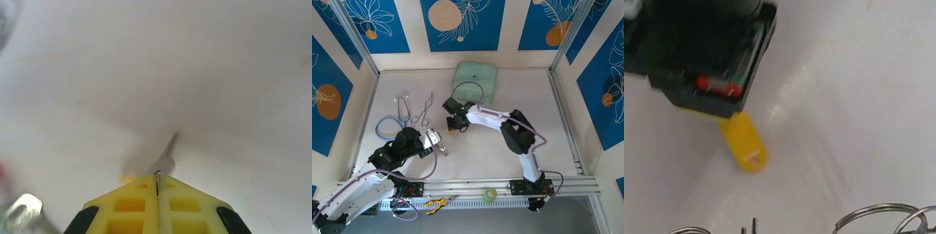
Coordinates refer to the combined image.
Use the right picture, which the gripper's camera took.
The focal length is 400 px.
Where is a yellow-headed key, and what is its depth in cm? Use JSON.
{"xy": [745, 144], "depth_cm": 27.3}
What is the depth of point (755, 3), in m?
0.18
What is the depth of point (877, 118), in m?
0.27
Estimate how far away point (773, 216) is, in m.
0.27
